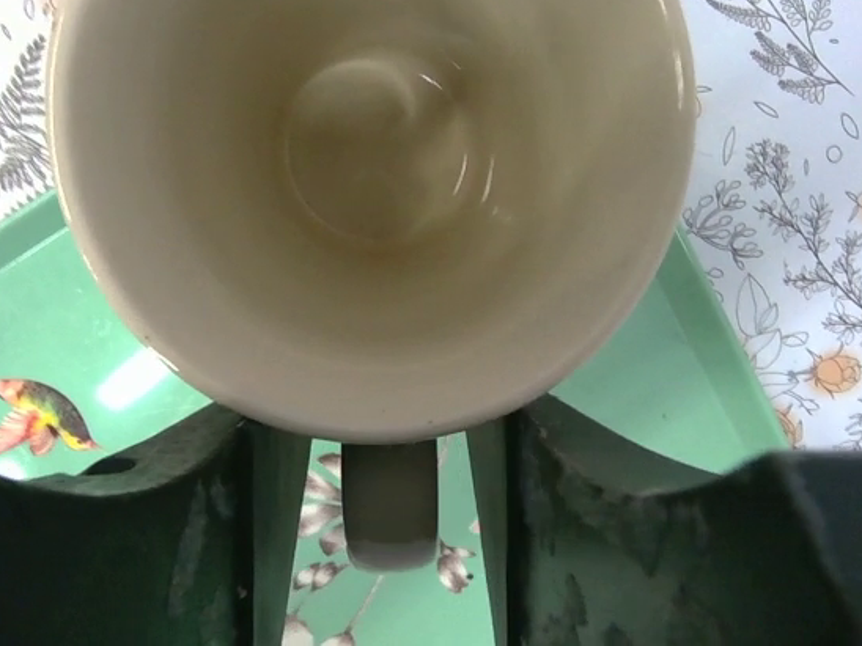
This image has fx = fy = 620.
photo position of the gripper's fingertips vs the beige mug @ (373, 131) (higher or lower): Lower.
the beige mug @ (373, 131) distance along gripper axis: 39 millimeters.
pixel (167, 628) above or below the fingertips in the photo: Below.
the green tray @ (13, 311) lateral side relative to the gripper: Left.
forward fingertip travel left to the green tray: 58 millimeters.
